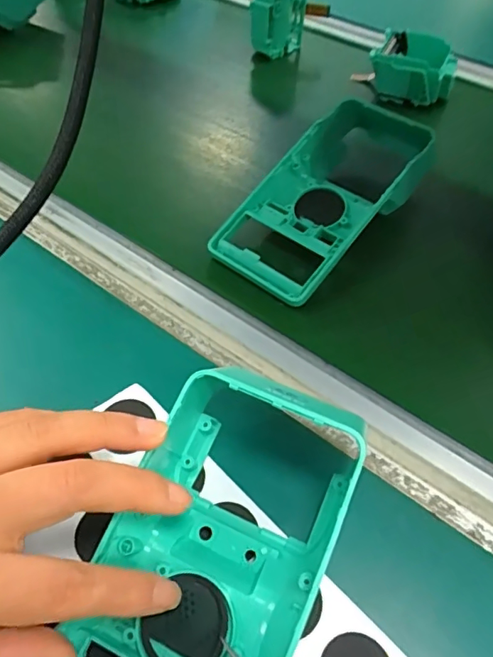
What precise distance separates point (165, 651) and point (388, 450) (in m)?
0.139

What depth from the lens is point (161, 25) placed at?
1.998 ft

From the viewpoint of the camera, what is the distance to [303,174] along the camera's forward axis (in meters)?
0.375

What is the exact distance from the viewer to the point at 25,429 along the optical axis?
7.15 inches

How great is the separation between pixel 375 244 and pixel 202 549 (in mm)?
249

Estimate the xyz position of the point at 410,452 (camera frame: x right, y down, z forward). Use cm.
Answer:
(8.5, 6.4, 26.4)

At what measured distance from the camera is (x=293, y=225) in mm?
353

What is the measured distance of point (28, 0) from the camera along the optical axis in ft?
1.841

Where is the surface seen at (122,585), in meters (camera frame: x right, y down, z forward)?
(-0.044, 0.091, 0.180)

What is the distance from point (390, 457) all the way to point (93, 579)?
0.154 meters

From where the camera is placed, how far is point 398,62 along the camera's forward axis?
47.2 centimetres

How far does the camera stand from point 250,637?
0.190 m

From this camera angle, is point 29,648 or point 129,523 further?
point 129,523

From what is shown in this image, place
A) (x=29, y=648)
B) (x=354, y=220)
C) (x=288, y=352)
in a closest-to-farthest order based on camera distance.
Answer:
1. (x=29, y=648)
2. (x=288, y=352)
3. (x=354, y=220)

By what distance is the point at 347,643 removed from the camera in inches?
8.11

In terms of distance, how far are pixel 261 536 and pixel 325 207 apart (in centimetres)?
23.6

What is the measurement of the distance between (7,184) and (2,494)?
0.968 feet

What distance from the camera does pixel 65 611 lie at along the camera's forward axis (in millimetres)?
168

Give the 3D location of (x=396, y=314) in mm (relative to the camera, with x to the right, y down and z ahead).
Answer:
(106, -10, 359)

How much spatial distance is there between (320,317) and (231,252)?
2.96 inches

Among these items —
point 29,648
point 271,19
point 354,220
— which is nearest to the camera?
point 29,648
